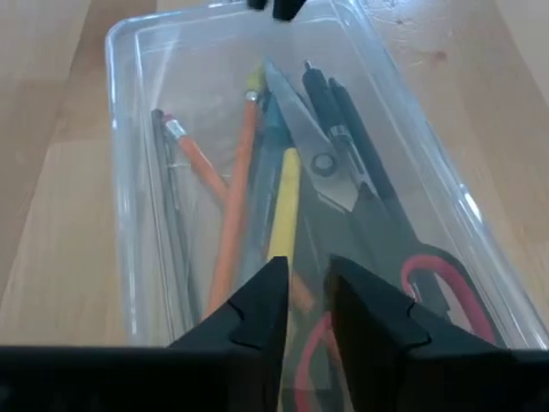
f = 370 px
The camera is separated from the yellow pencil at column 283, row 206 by 13cm.
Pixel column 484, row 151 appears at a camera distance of 15cm.
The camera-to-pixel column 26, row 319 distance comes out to 13cm.
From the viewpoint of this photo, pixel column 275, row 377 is 8cm away.
